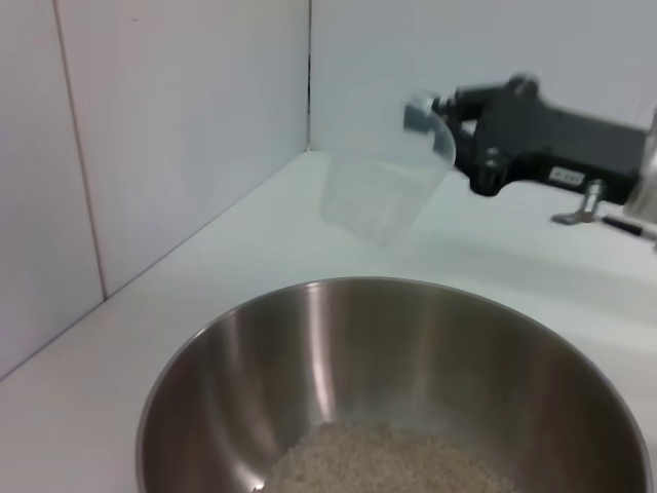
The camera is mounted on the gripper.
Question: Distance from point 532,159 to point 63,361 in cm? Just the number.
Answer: 34.7

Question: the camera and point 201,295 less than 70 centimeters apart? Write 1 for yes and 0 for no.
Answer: 1

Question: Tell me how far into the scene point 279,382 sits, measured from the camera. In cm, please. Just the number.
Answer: 37.9

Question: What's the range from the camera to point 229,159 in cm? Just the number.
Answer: 65.1

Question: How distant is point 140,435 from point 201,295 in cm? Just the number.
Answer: 26.1

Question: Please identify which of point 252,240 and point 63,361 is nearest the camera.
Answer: point 63,361

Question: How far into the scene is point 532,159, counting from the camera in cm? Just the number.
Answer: 38.6

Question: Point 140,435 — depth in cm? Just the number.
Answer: 26.8

